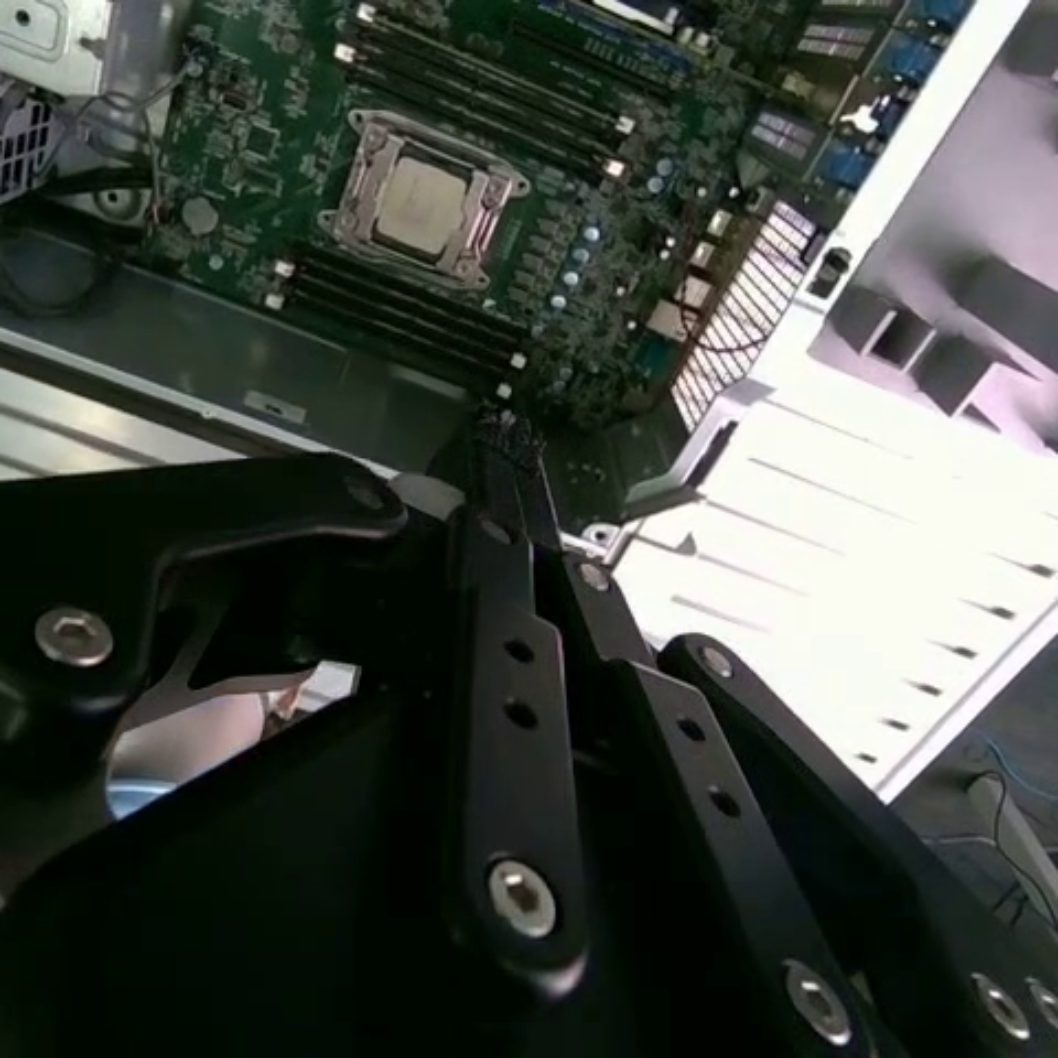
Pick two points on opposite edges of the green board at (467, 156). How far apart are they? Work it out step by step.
True span ≈ 30.4 cm
Edge pixels: (185, 82), (741, 228)
Span in pixels = √((741 - 185)² + (228 - 82)²) = 575 px
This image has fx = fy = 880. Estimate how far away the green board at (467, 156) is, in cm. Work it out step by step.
Distance from the camera = focal length · true span / span in pixels = 880 · 30.4 / 575 = 46.5 cm
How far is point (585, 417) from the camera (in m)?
0.538
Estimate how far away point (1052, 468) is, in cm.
56.0
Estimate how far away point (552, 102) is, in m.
0.445
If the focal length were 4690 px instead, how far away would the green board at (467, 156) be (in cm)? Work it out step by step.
Distance from the camera = focal length · true span / span in pixels = 4690 · 30.4 / 575 = 248.0 cm
